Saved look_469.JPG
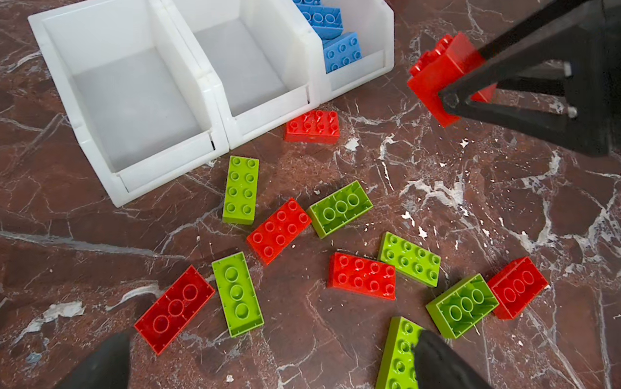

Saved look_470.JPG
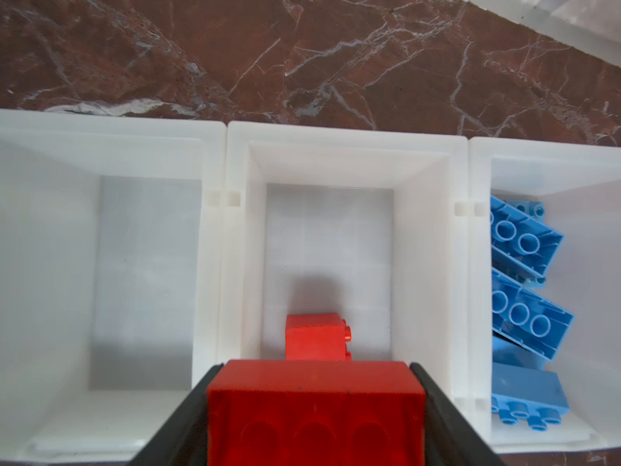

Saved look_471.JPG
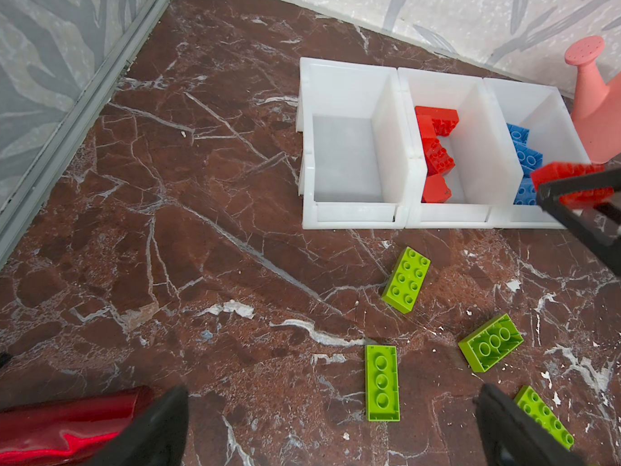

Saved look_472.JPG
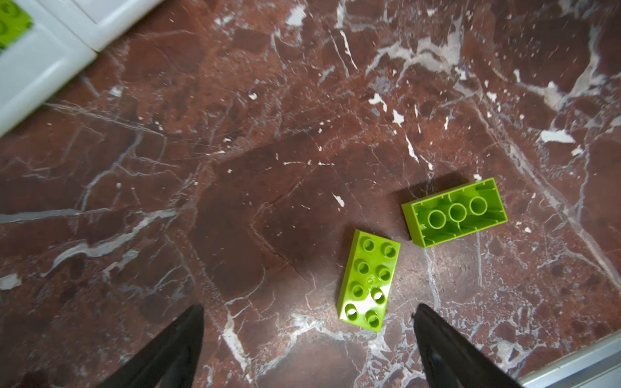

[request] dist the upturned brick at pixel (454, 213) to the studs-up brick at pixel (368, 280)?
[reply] They're about 0.082 m apart.
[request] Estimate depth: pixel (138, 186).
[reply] 0.190 m, roughly.
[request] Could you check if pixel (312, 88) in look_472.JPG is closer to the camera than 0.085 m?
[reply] no
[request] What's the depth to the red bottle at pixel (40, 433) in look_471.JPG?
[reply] About 0.232 m.
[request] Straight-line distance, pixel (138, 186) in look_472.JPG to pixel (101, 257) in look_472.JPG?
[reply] Best guess: 0.065 m.
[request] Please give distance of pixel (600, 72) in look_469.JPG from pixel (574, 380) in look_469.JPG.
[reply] About 0.353 m, straight-line.
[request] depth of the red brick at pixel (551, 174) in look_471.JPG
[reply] It's roughly 0.226 m from the lens.
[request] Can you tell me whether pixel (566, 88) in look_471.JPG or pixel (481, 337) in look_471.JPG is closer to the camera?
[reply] Pixel (481, 337) in look_471.JPG sits closer.
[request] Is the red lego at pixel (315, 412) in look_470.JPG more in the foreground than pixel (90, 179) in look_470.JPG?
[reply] yes
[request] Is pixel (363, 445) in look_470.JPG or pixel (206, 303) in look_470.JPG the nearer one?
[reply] Pixel (363, 445) in look_470.JPG, it seems.
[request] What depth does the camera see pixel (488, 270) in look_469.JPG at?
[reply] 0.405 m or so.
